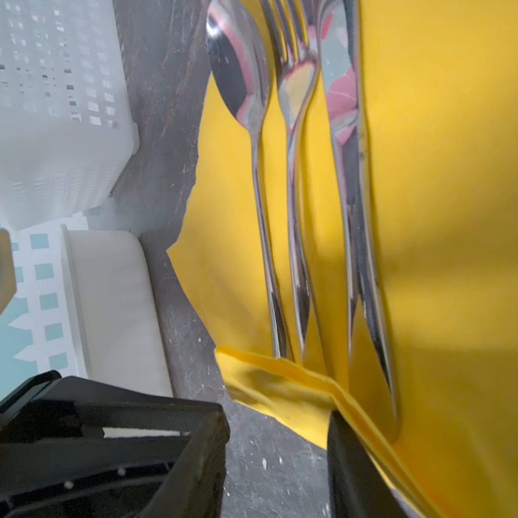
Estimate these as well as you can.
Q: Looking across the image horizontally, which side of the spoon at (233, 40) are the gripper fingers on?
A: right
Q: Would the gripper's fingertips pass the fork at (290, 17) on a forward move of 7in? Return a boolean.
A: true
